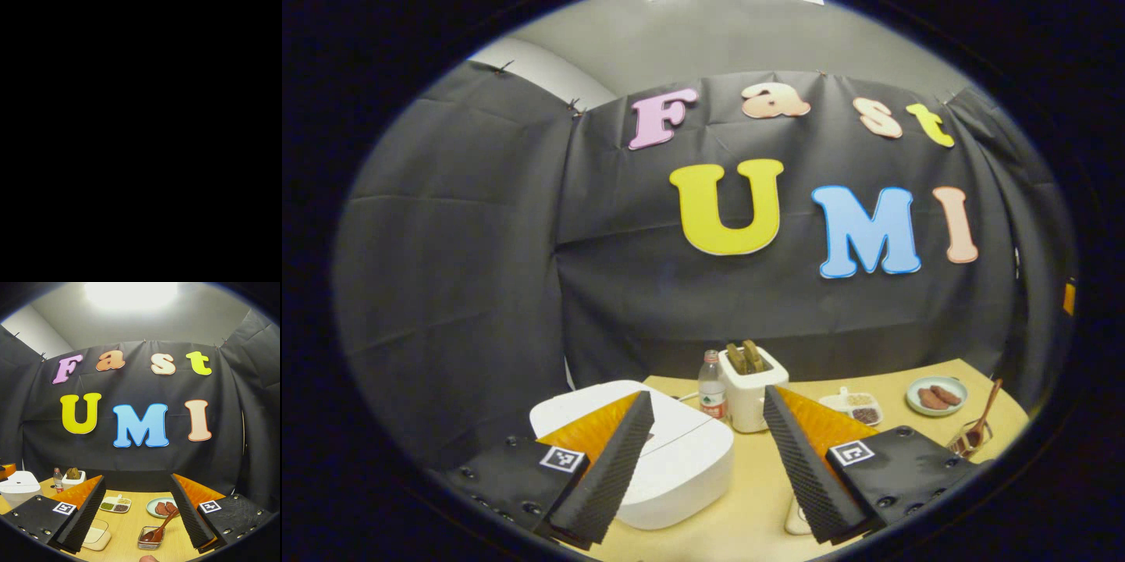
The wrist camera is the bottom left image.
Now find how far pixel (70, 466) is from pixel (140, 514). (Unit: millimetres)
627 millimeters.
Estimate the camera's range to pixel (200, 416). (Unit: millimetres)
771 millimeters.
From the camera, how far is pixel (140, 514), in millimetres?
441 millimeters.
How long would a straight line from pixel (112, 393) to pixel (200, 416) be, in millimetres?
622 millimeters.
